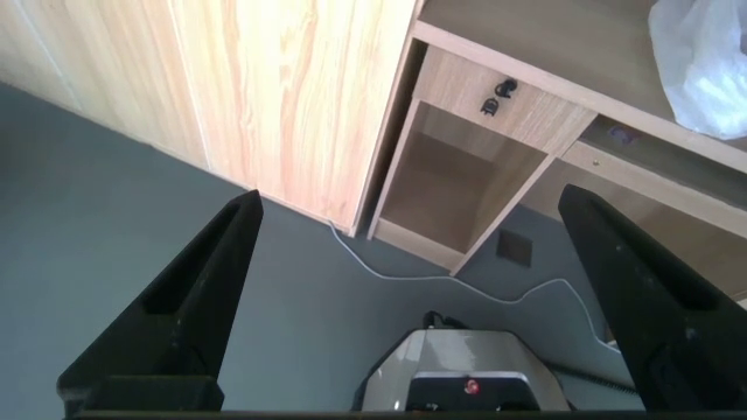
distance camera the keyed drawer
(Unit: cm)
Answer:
~65.6 centimetres
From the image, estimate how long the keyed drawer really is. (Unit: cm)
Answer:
~29.4 centimetres
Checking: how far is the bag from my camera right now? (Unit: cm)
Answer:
~56.6 centimetres
